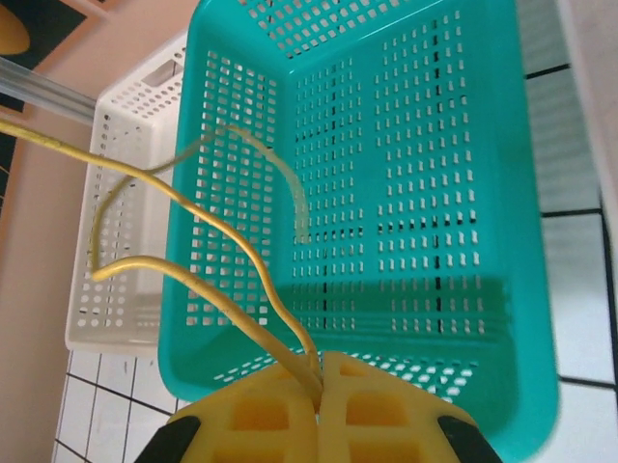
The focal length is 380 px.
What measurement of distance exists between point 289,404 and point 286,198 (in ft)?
1.037

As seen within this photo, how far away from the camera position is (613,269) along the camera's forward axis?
0.217 metres

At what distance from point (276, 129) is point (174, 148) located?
0.214m

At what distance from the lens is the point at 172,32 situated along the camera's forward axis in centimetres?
53.6

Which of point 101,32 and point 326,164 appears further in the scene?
point 101,32

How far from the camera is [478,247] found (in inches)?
10.25

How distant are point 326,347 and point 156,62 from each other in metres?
0.379

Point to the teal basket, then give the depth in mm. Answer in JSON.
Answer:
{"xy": [521, 241], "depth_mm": 155}

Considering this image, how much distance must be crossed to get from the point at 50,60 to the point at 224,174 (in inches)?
19.55

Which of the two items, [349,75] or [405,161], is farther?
[349,75]

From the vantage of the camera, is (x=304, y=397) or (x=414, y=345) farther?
(x=414, y=345)

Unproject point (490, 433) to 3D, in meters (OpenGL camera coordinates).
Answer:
(0.073, -0.080, -0.152)

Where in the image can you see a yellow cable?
[227,227]

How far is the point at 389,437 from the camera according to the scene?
0.192 feet

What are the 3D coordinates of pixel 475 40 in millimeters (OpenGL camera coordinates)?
(125, 146, -283)

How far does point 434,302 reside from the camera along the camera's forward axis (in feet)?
0.897

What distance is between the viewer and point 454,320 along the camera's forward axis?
0.264 m

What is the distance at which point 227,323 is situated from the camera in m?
0.323

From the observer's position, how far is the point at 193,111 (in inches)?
13.10
